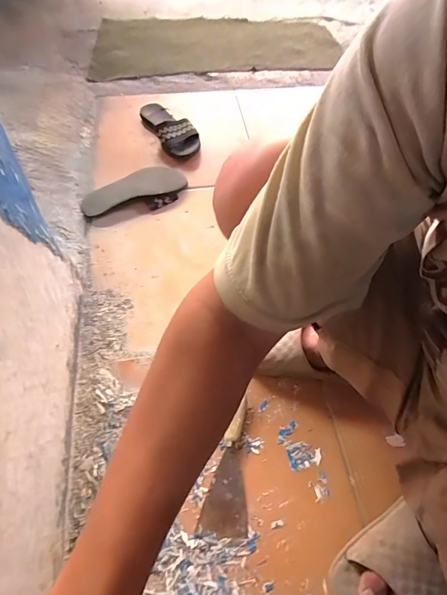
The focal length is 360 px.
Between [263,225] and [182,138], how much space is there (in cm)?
73.6

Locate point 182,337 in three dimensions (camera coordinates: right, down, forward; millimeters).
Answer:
(-28, 27, 248)

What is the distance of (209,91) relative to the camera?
1026 millimetres

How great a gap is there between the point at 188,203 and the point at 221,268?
22.75 inches

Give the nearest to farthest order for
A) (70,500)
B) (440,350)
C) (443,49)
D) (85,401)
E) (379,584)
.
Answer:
(443,49) < (440,350) < (379,584) < (70,500) < (85,401)

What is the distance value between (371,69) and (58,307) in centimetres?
49.9

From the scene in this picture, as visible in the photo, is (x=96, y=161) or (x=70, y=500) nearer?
(x=70, y=500)

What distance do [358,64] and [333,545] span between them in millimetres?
540

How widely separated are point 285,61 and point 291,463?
1198mm

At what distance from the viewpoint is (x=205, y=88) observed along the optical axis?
1.059m

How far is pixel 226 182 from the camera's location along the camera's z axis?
0.996ft

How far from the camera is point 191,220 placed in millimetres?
775

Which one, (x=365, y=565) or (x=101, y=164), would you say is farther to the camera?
(x=101, y=164)

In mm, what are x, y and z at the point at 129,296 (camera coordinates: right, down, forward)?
(-174, -2, 670)

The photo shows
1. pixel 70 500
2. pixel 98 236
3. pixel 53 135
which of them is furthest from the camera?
pixel 53 135

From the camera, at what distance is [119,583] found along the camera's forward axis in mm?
205

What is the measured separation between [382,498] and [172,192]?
0.682m

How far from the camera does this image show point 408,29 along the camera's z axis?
0.157 metres

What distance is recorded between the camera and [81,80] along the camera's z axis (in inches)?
42.43

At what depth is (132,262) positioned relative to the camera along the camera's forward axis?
28.10 inches

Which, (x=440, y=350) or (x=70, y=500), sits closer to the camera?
(x=440, y=350)

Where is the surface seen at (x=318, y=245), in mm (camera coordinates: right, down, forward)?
(54, -29, 204)

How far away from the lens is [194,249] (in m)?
0.748
